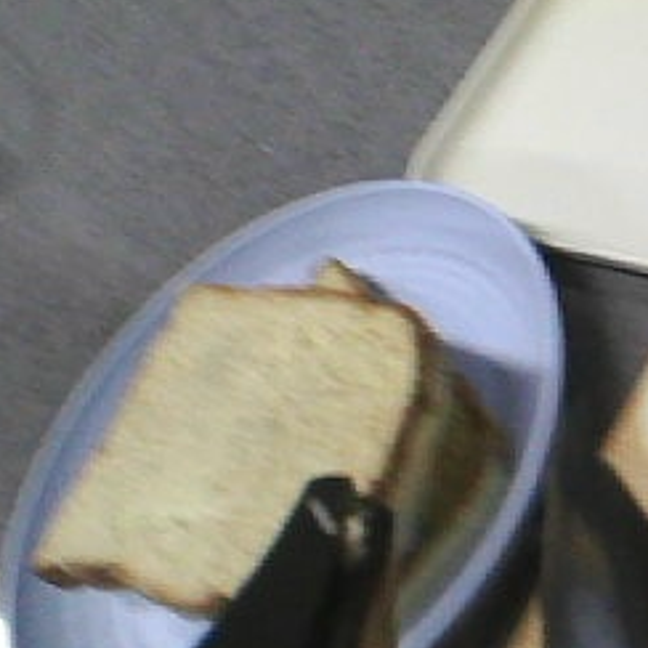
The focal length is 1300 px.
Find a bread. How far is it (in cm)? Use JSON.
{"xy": [269, 389], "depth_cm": 42.4}
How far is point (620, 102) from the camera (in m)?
0.500
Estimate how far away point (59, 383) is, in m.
0.590
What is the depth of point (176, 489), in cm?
42.0
